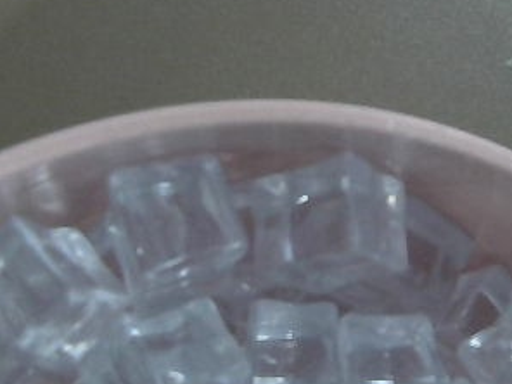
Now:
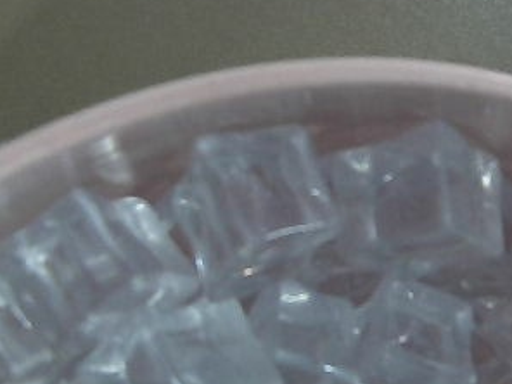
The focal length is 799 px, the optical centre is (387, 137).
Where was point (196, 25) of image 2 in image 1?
[139, 56]
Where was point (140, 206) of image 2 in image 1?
[74, 235]
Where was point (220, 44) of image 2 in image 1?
[163, 73]
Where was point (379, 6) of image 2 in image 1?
[314, 34]
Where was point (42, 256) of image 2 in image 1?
out of view
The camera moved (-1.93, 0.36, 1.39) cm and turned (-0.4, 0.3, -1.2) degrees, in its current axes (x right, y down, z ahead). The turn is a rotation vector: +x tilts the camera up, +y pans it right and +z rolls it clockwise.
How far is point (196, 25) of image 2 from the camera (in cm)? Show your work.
Match in image 1: (139, 56)
Lens distortion: small
With the camera's turn undone = (139, 56) rotated by (0.4, -0.3, 1.2) degrees = (136, 45)
Parallax in x = 136 - 196 = -60 px
Pixels from centre = 136 - 387 = -251 px
Depth = (focal length * move right - pixels from centre * move ahead) / parallax = (799 * (-1.93) - (-251) * 1.39) / (-60) = (-1542.07 - (-348.89)) / (-60) = -1193.18 / (-60) = 19.9 cm
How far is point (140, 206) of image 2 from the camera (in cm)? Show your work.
Match in image 1: (74, 235)
Lens distortion: small
With the camera's turn undone = (74, 235) rotated by (0.4, -0.3, 1.2) degrees = (67, 223)
Parallax in x = 67 - 140 = -73 px
Pixels from centre = 67 - 387 = -320 px
Depth = (focal length * move right - pixels from centre * move ahead) / parallax = (799 * (-1.93) - (-320) * 1.39) / (-73) = (-1542.07 - (-444.8)) / (-73) = -1097.27 / (-73) = 15.0 cm
